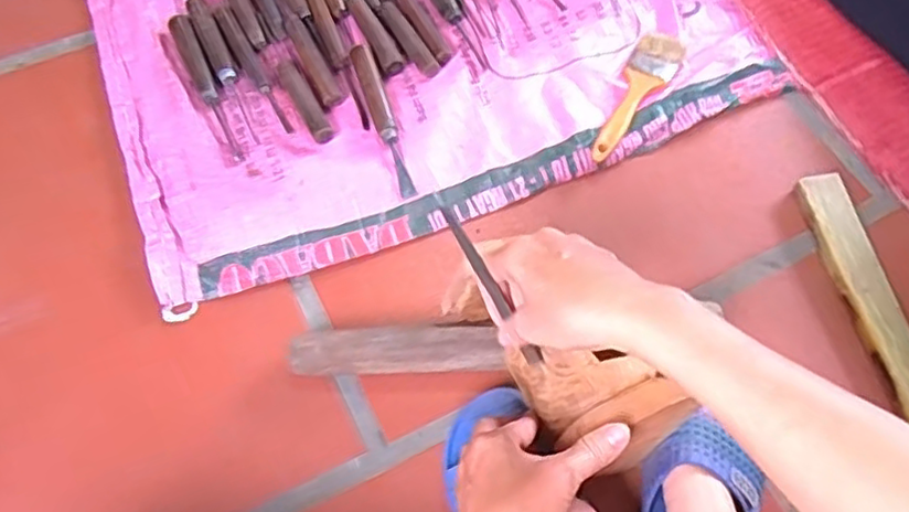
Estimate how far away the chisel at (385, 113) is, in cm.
69.1
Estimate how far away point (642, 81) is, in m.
0.704
